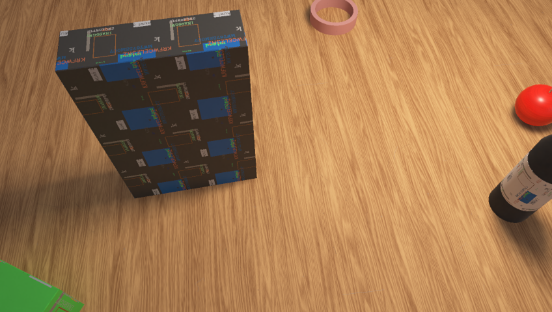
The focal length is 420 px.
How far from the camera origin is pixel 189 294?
55.4 cm

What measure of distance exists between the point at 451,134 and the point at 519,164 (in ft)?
0.50

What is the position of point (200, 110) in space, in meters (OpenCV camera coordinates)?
(-0.089, -0.053, 0.488)

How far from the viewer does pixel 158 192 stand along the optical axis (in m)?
0.63

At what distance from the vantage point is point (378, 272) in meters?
0.57

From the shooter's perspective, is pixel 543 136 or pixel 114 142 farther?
pixel 543 136

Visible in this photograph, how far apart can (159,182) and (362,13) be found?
0.54 meters

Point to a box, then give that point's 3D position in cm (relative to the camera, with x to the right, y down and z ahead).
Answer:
[166, 99], at (-12.1, -6.3, 46.1)

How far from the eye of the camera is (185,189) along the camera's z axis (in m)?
0.64

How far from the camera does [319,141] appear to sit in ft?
2.25

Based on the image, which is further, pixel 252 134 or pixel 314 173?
pixel 314 173

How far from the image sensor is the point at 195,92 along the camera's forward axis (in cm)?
46.1

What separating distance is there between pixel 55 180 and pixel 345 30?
580 mm

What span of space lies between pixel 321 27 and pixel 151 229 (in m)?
0.49

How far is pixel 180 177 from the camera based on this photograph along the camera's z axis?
60.4 cm

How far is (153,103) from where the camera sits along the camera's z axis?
18.22 inches

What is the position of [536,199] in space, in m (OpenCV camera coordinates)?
(0.342, 0.058, 0.549)

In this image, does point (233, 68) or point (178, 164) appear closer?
point (233, 68)
